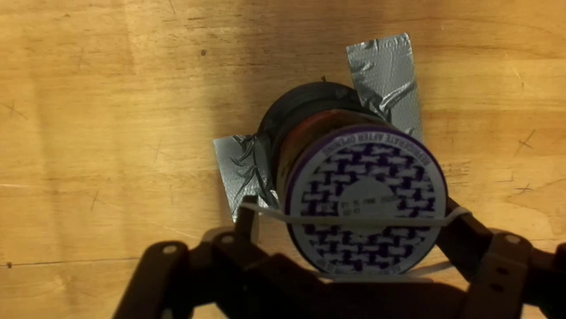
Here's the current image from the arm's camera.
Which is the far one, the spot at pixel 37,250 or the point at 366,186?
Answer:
the spot at pixel 37,250
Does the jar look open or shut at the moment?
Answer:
The jar is shut, with its patterned lid in place.
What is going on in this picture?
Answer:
Seen from above, a black gripper with a pale band stretched across it is around a jar with a purple and white top, which sits on a dark round base next to strips of silver tape on a wooden surface.
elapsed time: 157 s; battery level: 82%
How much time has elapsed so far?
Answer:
157 s
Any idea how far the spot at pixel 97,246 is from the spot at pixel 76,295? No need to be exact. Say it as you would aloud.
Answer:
fifty-two millimetres
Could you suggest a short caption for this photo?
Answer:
A robot gripper reaches around a jar on a wooden surface.
